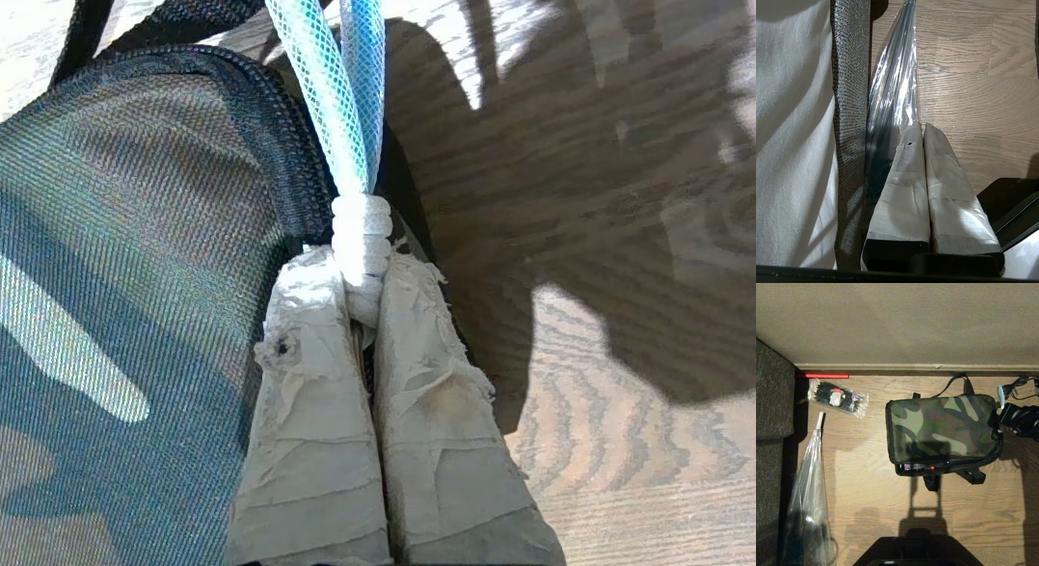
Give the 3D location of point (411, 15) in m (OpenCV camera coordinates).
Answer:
(0.013, -0.115, 0.274)

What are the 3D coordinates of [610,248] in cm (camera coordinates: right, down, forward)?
(10.4, -1.5, 29.8)

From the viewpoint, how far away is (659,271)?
298 millimetres

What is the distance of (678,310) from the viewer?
0.302 m

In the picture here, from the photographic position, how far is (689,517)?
0.335 metres

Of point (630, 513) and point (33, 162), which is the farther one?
point (630, 513)

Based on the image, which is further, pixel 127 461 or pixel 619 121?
pixel 619 121

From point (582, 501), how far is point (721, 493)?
0.064 metres

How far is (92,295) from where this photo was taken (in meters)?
0.150

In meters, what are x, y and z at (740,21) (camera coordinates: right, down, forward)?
(0.138, -0.100, 0.260)

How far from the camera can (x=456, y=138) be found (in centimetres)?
29.2

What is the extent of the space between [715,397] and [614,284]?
0.074m

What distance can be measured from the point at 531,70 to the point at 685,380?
16.3 centimetres

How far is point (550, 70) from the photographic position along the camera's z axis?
275 millimetres

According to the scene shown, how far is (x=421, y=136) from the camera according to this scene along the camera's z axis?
0.294 m

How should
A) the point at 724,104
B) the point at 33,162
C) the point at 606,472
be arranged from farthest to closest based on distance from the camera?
1. the point at 606,472
2. the point at 724,104
3. the point at 33,162

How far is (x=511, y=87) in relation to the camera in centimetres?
28.0

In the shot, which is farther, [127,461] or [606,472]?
[606,472]

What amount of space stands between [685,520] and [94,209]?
0.328m

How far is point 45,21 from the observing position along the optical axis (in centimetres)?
29.6

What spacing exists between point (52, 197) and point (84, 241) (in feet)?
0.045

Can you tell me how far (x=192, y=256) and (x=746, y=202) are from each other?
0.800ft

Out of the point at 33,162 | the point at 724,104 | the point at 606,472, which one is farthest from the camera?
the point at 606,472
